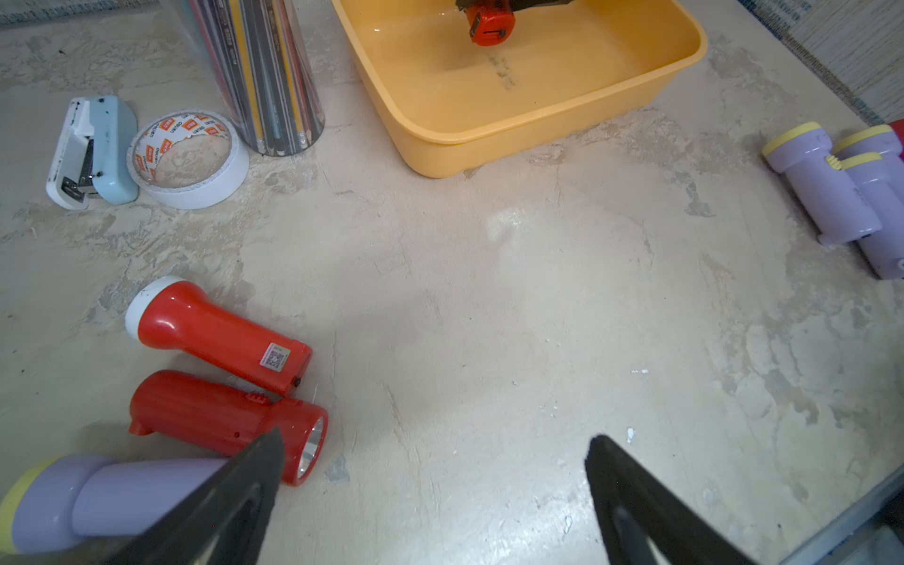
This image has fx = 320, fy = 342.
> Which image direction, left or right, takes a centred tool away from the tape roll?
right
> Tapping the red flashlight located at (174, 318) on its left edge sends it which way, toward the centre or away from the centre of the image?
toward the centre
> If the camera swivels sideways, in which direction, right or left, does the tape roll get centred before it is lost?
left
